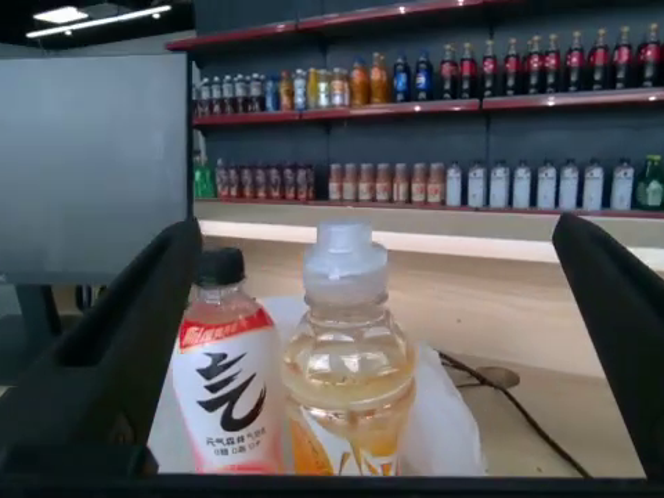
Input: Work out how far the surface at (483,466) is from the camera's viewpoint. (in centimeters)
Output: 31.4 centimeters
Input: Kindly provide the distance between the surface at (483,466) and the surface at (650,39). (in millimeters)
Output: 1765 millimeters
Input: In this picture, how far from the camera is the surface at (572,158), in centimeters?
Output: 178.5 centimeters
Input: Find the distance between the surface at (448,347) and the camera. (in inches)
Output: 23.1 inches
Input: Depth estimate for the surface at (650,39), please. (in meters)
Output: 1.490 meters
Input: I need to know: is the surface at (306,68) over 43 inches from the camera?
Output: Yes
